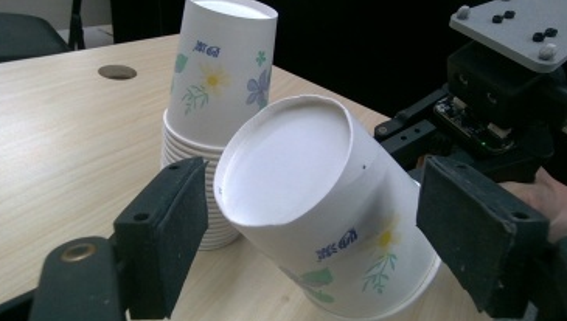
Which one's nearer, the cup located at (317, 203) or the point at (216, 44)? The cup located at (317, 203), it seems.
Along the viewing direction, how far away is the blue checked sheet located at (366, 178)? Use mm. There isn't a blue checked sheet in this view.
